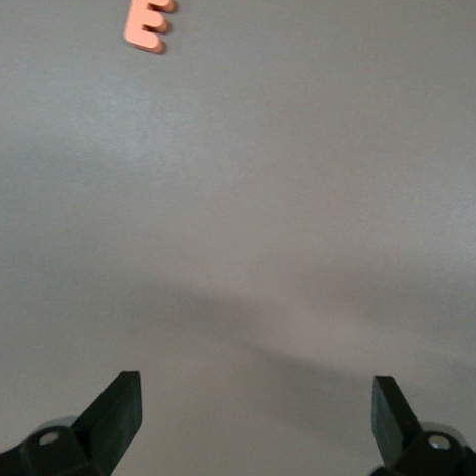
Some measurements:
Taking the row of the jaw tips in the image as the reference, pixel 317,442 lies below it.
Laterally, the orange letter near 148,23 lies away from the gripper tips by 6.5cm to the left.
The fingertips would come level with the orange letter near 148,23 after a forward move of 7.1cm.
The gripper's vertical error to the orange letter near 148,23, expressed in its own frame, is 18.1cm up.
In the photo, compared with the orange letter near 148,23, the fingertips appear lower.
